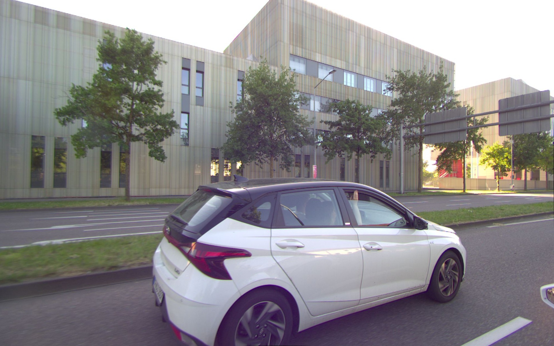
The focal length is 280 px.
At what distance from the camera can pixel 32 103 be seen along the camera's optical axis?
806 inches

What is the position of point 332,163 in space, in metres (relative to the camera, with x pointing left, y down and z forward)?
(-6.73, -1.41, 35.50)

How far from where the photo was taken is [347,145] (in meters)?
27.5

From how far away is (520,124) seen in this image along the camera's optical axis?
2280 centimetres

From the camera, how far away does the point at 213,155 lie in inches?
1091

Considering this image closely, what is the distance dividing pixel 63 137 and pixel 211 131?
11448 mm

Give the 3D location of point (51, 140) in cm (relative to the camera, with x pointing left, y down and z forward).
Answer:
(1683, -244, 2103)

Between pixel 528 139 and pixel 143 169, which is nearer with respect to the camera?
pixel 143 169

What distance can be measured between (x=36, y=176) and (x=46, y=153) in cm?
173

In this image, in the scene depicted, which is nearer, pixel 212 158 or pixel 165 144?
pixel 165 144

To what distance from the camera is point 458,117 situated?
26660 mm

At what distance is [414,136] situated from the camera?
35.4 metres

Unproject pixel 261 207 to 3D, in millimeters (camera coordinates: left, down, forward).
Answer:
(149, 258, 2382)

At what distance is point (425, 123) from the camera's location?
29.5 meters

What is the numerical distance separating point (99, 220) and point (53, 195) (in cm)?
1581

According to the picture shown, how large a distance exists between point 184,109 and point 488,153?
44078mm

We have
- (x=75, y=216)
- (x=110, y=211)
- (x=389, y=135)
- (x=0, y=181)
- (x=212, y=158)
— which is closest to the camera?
(x=75, y=216)

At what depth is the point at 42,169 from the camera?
20662 mm

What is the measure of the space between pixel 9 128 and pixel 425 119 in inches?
1400

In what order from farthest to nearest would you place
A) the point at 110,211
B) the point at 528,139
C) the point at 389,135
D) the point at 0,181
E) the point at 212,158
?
1. the point at 528,139
2. the point at 389,135
3. the point at 212,158
4. the point at 0,181
5. the point at 110,211

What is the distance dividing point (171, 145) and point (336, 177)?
1994cm

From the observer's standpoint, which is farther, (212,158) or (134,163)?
(212,158)

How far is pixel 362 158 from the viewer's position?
126 feet
